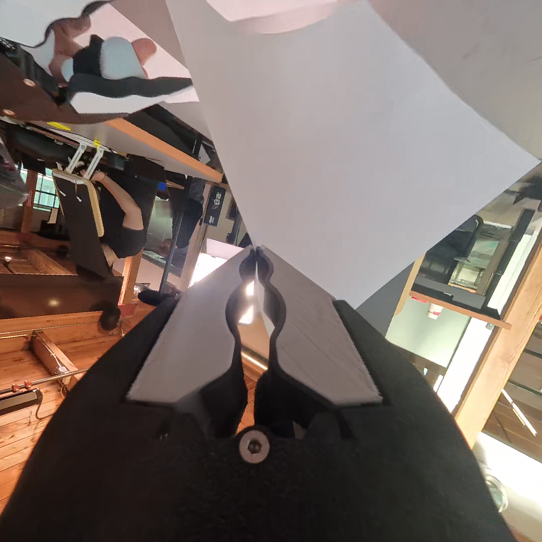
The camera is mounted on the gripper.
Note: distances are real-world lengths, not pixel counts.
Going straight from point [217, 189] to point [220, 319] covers 8 ft.
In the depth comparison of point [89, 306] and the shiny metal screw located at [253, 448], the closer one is the shiny metal screw located at [253, 448].
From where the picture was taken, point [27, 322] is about 11 ft away.
